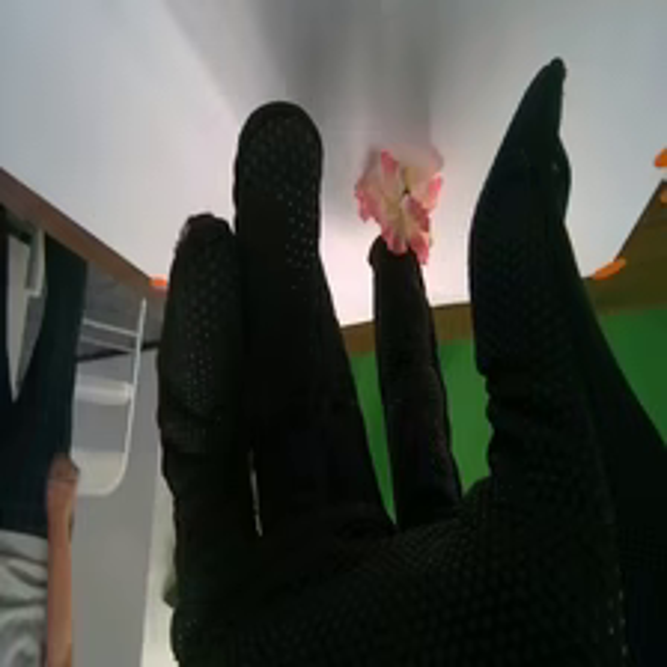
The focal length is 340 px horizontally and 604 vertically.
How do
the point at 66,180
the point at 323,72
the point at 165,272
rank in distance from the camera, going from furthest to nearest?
the point at 165,272
the point at 66,180
the point at 323,72

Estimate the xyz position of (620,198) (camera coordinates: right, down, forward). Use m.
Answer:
(0.148, -0.039, 0.174)

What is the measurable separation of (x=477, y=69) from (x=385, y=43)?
3.6 cm

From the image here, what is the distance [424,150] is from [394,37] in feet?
0.14

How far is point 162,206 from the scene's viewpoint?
17.9cm

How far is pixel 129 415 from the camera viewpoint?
92.86 inches

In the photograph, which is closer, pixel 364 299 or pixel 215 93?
pixel 215 93

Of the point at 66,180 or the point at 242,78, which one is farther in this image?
the point at 66,180

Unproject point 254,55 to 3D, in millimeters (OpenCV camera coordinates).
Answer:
(-29, -55, 119)

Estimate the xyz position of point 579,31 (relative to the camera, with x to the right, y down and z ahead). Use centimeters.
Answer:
(8.2, -5.7, 11.3)

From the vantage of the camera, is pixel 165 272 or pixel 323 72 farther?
pixel 165 272

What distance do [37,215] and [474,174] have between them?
0.766 feet

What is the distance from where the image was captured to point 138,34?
0.375 feet

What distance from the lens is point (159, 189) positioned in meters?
0.17

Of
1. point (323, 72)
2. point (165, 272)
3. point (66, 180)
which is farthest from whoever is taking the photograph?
point (165, 272)

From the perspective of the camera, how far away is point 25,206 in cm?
17.9

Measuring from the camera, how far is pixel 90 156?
0.15m

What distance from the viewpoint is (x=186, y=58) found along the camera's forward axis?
0.12 m

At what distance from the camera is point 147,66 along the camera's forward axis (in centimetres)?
12.2

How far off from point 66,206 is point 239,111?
114 millimetres

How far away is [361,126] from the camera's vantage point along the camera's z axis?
143 millimetres

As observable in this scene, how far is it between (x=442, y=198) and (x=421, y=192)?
1.9 cm

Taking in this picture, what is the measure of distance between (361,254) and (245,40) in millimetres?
113
